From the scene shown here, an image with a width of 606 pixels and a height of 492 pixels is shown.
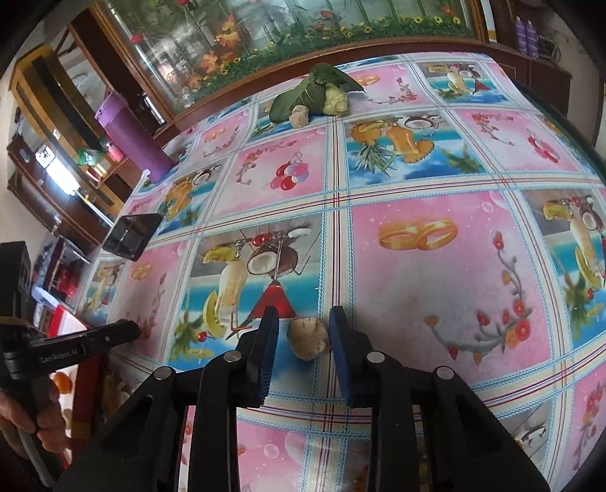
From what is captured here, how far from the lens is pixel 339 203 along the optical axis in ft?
0.573

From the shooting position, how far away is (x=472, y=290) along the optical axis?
4.13 inches

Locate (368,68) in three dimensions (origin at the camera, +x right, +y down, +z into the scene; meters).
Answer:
(0.112, -0.306, 0.286)

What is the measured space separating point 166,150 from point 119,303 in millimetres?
430

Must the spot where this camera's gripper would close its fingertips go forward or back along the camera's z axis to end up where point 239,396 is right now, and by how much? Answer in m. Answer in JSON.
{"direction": "back", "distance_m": 0.063}

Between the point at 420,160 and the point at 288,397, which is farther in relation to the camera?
the point at 420,160

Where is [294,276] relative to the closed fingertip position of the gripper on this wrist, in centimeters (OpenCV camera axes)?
(-0.6, -2.1, 2.5)

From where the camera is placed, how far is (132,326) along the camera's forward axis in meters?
0.170

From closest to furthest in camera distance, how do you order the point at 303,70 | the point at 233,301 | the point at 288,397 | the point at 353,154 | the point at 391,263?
the point at 288,397 → the point at 391,263 → the point at 233,301 → the point at 353,154 → the point at 303,70

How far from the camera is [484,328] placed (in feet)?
0.300

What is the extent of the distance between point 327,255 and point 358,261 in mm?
22

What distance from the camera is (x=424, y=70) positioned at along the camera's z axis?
0.800ft

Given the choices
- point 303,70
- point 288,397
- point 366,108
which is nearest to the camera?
point 288,397

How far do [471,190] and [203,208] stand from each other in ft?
0.874

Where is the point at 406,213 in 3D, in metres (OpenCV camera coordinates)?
(0.073, -0.027, 0.149)

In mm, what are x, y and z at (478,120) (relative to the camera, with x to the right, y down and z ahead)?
(202, -151, 175)

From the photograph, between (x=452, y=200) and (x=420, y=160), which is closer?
(x=452, y=200)

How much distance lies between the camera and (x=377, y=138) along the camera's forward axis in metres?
0.208

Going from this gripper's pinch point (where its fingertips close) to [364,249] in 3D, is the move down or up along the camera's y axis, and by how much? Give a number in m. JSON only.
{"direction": "up", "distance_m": 0.039}

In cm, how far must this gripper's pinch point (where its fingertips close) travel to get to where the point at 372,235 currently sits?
6.9

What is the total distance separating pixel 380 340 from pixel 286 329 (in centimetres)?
5.6

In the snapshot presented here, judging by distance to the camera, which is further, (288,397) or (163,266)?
(163,266)

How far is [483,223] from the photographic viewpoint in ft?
0.398

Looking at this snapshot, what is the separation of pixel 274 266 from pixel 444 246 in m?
0.116

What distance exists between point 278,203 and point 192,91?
1.328m

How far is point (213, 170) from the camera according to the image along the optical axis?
0.302 metres

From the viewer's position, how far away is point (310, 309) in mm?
138
